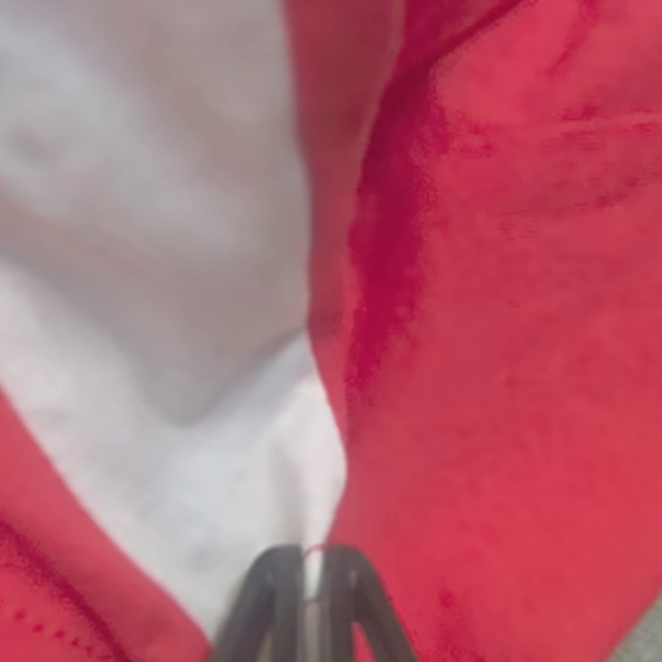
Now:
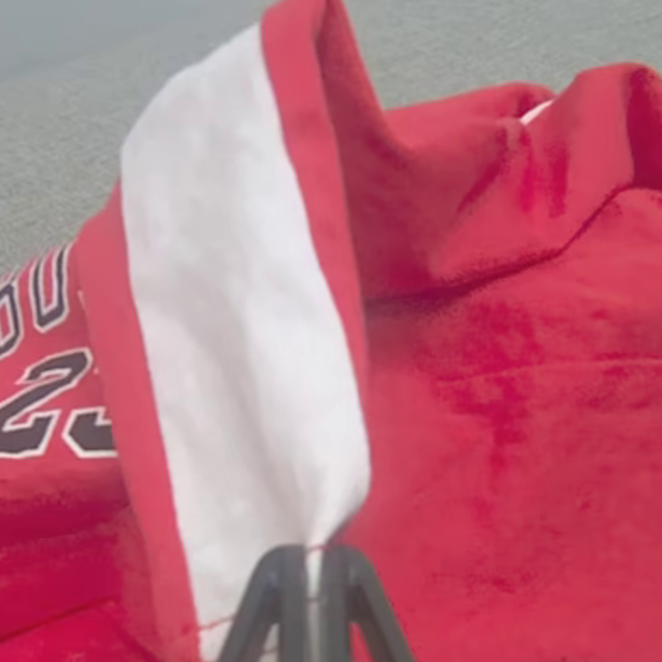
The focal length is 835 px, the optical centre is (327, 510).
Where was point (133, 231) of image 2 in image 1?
moved
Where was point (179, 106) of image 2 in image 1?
out of view
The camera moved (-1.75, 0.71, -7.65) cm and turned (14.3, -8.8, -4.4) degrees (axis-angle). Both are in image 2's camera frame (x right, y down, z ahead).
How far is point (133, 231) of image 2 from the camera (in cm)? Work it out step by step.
Same point in image 1: it moved, so can't triangulate
Depth ≈ 13.8 cm
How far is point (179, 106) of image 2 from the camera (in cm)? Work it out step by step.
Same point in image 1: out of view, so can't triangulate
Depth ≈ 13.9 cm
